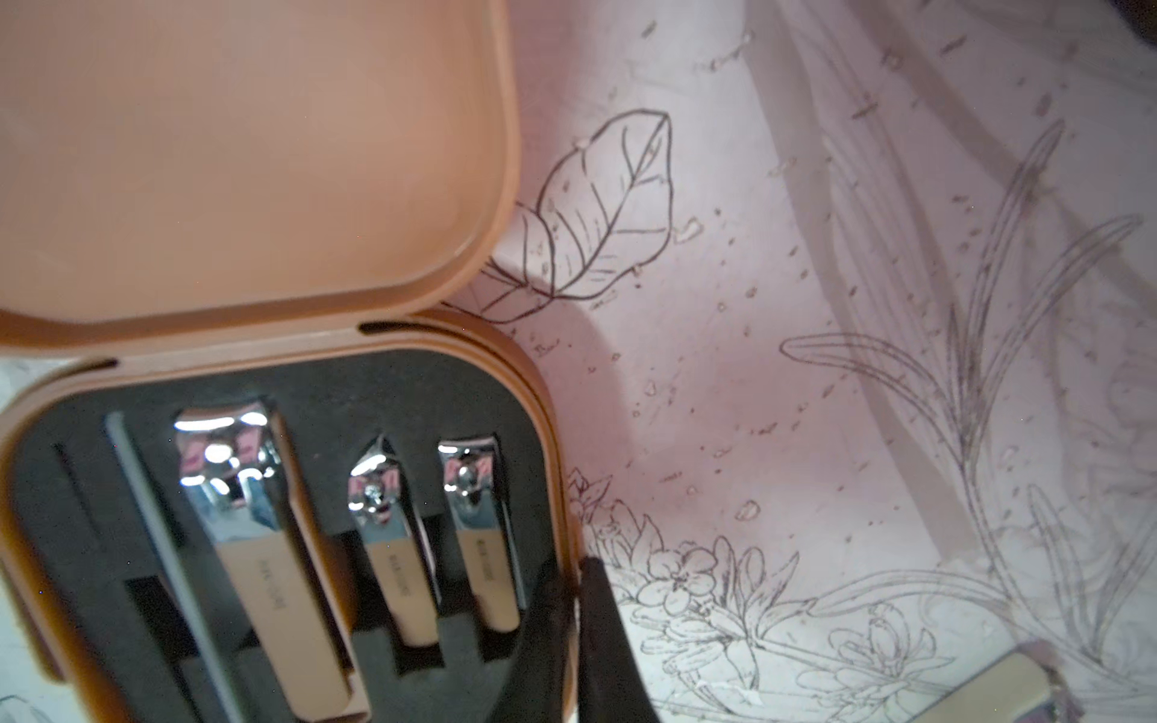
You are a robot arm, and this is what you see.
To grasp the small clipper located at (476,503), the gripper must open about 11 mm.
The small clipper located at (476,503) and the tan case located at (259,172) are 70 mm apart.
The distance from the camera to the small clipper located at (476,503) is 86 mm.
